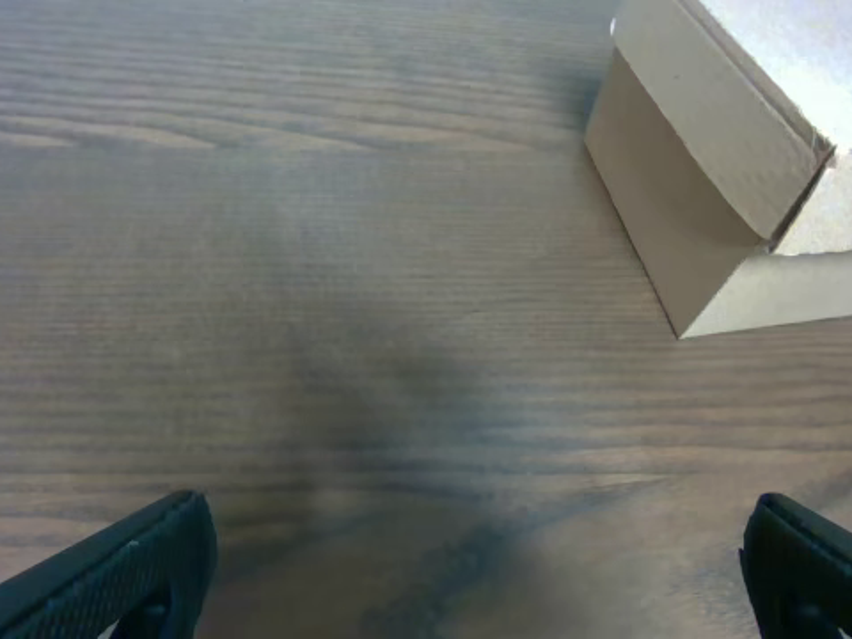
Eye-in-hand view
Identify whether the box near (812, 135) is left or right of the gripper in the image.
right
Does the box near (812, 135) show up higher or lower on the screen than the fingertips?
higher
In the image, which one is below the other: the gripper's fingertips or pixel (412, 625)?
pixel (412, 625)
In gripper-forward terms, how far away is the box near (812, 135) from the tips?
4.2 inches
